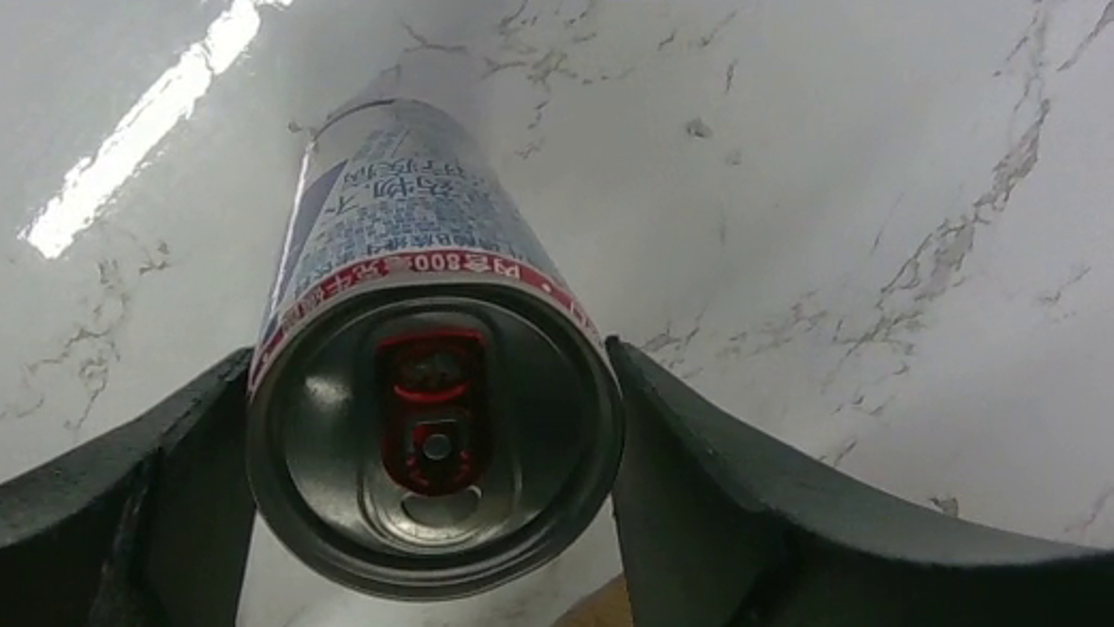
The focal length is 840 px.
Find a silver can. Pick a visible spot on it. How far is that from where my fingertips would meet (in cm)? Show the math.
Where the fingertips would meet: at (433, 367), depth ≈ 14.9 cm
Silver can: at (437, 418), depth ≈ 10.9 cm
Forward = object depth − fingertip depth = 10.9 − 14.9 = -4.0 cm
Right of the fingertips ≈ 0.1 cm
Down from the fingertips ≈ 0.2 cm
Total distance = √(forward² + right² + down²) = √((-4.0)² + 0.1² + 0.2²) = 4.0 cm
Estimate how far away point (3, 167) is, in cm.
22.6
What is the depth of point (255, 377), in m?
0.109
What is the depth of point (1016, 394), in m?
0.281
